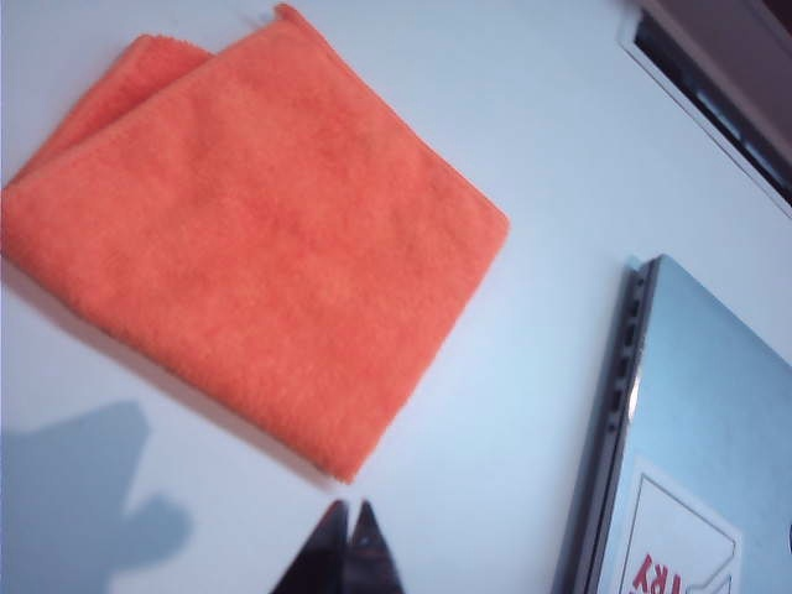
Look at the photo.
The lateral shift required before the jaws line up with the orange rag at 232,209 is 6.0 centimetres left.
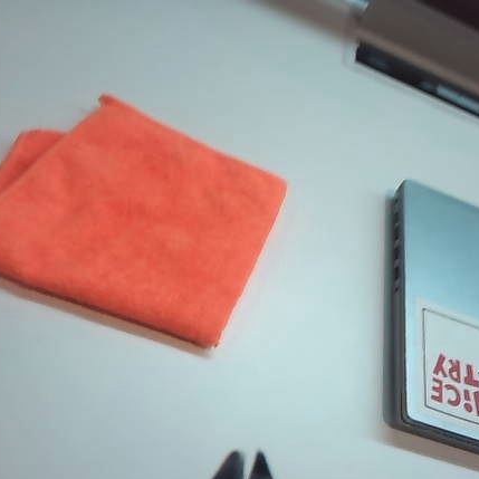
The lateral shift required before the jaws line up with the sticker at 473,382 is 12.8 centimetres right.
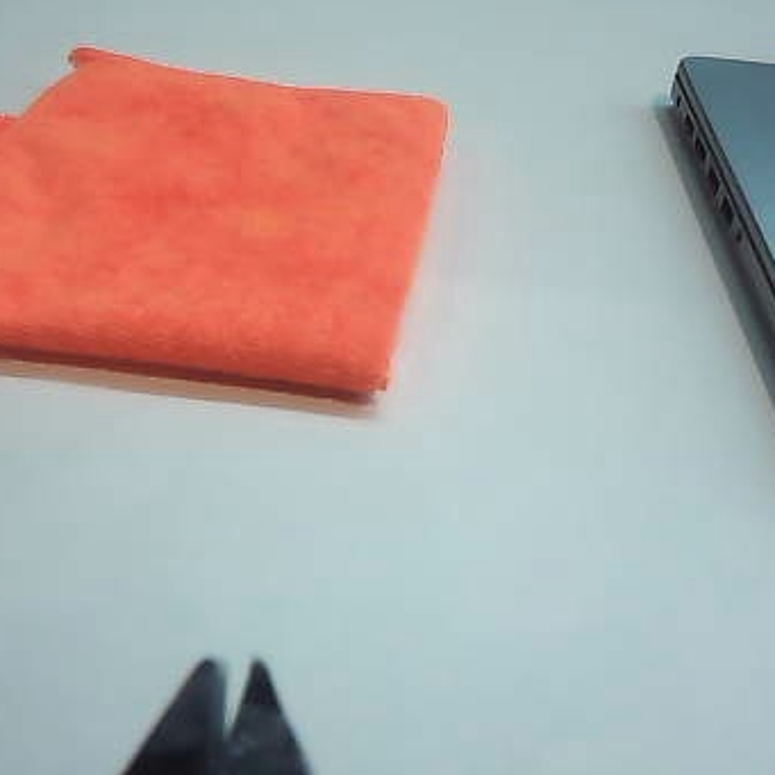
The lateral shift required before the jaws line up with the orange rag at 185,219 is 4.1 centimetres left.
